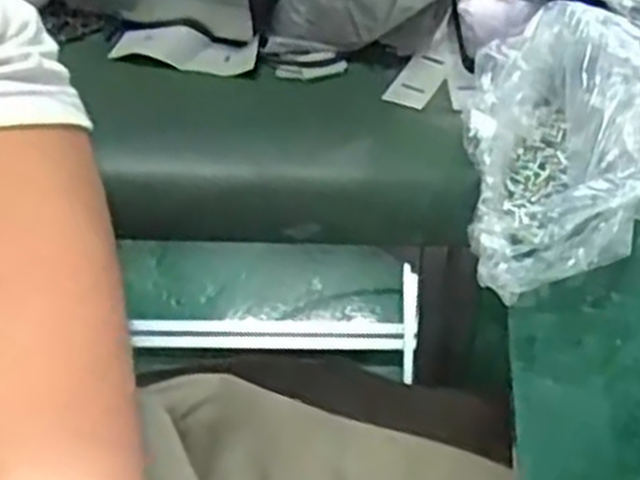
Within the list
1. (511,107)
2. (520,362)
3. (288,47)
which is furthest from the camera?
(288,47)

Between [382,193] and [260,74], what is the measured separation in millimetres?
106

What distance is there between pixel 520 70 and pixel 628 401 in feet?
0.633

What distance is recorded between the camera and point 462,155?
488mm

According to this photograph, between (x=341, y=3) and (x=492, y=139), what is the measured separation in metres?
0.124

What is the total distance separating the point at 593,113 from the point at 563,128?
0.029m

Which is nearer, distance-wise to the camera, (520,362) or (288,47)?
(520,362)

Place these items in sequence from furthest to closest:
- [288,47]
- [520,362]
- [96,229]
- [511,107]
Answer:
[288,47] > [511,107] > [520,362] > [96,229]

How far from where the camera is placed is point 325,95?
52.7 cm

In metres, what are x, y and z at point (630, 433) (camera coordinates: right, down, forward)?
(0.135, 0.085, 0.380)

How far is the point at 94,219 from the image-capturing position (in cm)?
35.2

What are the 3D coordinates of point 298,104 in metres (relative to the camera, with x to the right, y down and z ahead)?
(-0.012, -0.079, 0.527)

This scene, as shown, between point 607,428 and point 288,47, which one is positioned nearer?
point 607,428

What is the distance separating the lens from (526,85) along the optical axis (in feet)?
1.587

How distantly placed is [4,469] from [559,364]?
0.813 ft

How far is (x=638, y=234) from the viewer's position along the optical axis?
17.64 inches

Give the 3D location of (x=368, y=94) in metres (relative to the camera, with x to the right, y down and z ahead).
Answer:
(0.029, -0.085, 0.522)

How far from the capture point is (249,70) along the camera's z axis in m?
0.539

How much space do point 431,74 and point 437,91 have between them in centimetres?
1.6

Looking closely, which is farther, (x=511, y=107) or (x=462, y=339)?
(x=462, y=339)

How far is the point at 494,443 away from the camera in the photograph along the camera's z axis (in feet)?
1.868

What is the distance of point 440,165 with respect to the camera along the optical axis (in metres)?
0.493

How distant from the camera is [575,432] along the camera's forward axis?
38.2 cm
